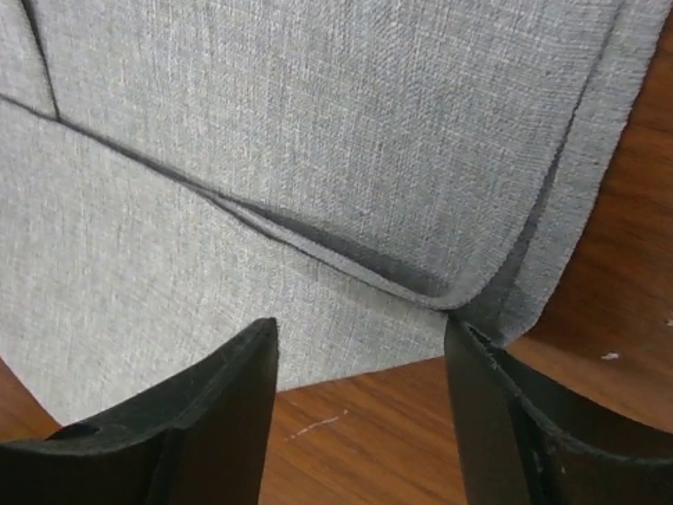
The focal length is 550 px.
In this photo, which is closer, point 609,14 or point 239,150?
point 609,14

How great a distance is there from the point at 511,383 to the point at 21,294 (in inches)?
9.35

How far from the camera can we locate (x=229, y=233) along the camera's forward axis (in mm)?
185

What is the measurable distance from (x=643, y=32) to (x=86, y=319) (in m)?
0.238

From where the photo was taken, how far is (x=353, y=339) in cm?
18.1

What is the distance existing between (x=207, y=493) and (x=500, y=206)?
93mm

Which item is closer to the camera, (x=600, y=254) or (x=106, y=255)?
(x=600, y=254)

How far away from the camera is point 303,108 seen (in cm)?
15.1

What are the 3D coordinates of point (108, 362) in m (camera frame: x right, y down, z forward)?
(-0.104, 0.050, 0.253)

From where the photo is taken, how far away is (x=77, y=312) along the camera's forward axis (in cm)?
25.1

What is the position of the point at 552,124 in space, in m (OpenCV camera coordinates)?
(0.048, -0.028, 0.118)

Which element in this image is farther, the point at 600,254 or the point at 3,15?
the point at 3,15

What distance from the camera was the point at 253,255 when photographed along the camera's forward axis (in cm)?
18.5

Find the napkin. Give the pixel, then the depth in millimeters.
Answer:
(326, 89), 145 millimeters

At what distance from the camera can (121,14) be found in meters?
0.169

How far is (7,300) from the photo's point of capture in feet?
0.845

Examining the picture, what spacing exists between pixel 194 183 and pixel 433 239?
0.086m

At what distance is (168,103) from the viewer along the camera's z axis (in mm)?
176
